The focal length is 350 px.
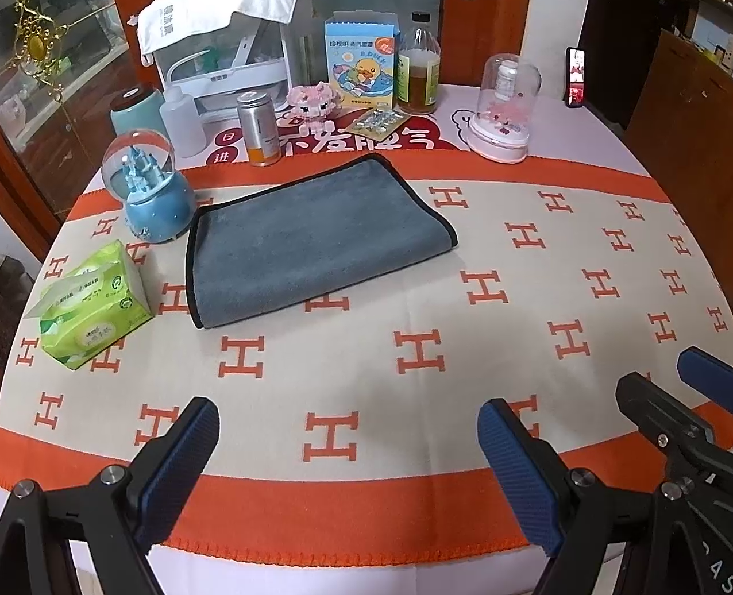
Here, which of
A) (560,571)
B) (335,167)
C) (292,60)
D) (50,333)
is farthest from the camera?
(292,60)

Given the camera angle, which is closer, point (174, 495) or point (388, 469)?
point (174, 495)

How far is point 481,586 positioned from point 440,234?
0.358 meters

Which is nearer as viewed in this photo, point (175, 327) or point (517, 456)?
point (517, 456)

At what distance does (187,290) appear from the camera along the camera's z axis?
0.336 m

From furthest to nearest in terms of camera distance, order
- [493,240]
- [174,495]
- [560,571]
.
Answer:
[493,240] → [174,495] → [560,571]

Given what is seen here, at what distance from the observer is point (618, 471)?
26.1 centimetres

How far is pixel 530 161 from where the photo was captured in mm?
526

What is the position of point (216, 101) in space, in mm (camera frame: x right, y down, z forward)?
(-290, -391, 577)

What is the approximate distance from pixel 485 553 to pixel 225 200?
516 millimetres

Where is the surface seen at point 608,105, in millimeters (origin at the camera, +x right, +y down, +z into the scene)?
(2088, -1631, 2152)

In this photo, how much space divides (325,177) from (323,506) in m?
0.397

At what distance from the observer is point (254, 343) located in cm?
34.0

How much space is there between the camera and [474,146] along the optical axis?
52.2cm

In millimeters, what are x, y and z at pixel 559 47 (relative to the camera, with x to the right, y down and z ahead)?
(474, -600, 595)

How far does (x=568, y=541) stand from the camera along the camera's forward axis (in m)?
0.051

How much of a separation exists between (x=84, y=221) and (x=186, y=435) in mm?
591

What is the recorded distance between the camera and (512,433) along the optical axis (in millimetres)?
91

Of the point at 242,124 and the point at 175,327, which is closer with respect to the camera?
the point at 175,327

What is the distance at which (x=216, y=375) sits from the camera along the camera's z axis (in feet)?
1.048

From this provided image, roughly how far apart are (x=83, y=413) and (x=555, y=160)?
0.795 meters

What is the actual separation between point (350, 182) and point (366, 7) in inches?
19.38

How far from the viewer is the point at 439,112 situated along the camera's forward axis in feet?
1.996
